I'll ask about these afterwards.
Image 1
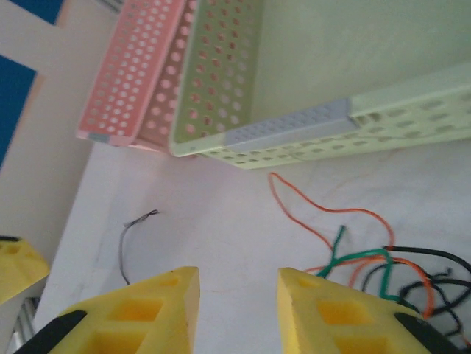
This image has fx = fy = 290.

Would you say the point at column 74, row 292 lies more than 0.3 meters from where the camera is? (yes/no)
yes
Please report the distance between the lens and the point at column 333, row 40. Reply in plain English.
The camera is separated from the point at column 333, row 40 by 0.244 meters.
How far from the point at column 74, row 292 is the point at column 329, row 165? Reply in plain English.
The estimated distance from the point at column 74, row 292 to the point at column 329, row 165 is 0.472 meters.
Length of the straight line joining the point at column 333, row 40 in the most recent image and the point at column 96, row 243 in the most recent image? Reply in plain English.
The estimated distance from the point at column 96, row 243 in the most recent image to the point at column 333, row 40 in the most recent image is 0.445 meters.
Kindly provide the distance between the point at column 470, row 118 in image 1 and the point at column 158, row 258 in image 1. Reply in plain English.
Taking depth into account, the point at column 470, row 118 in image 1 and the point at column 158, row 258 in image 1 are 0.309 meters apart.
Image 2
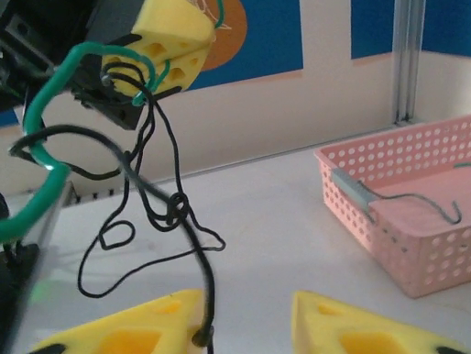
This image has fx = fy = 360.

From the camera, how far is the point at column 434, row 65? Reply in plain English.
The point at column 434, row 65 sits 0.704 meters from the camera.
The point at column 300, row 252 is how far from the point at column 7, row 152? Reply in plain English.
The point at column 300, row 252 lies at a distance from the point at column 7, row 152 of about 0.547 meters.
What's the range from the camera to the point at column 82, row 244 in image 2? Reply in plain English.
In camera coordinates, the point at column 82, row 244 in image 2 has a depth of 0.496 meters.
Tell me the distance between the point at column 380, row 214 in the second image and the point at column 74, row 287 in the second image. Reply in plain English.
The point at column 74, row 287 in the second image lies at a distance from the point at column 380, row 214 in the second image of about 0.344 meters.
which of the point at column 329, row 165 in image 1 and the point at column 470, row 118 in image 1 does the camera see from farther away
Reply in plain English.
Of the two, the point at column 329, row 165 in image 1 and the point at column 470, row 118 in image 1, the farther is the point at column 329, row 165 in image 1.
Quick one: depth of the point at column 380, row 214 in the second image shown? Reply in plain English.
The z-distance from the camera to the point at column 380, row 214 in the second image shown is 0.325 meters.
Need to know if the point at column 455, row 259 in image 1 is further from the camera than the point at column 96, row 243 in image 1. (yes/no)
no
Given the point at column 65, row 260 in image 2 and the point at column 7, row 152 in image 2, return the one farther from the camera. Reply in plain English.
For the point at column 65, row 260 in image 2 versus the point at column 7, row 152 in image 2, the deeper object is the point at column 7, row 152 in image 2.
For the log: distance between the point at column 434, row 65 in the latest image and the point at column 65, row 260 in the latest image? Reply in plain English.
Between the point at column 434, row 65 in the latest image and the point at column 65, row 260 in the latest image, the distance is 0.737 meters.
